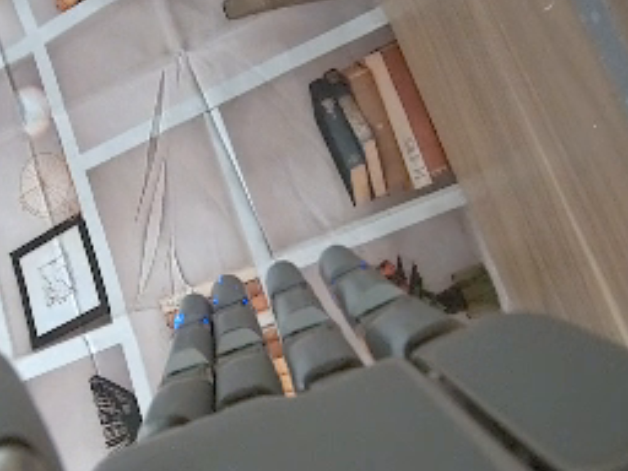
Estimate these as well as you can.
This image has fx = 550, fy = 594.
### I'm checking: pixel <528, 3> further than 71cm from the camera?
no

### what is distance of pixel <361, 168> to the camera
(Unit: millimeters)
That's 536mm.

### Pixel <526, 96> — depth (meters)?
0.367m, roughly.

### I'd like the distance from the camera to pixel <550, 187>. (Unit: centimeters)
I'd say 37.9cm.

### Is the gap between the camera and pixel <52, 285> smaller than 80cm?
yes

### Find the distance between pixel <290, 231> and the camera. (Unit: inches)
20.9in.

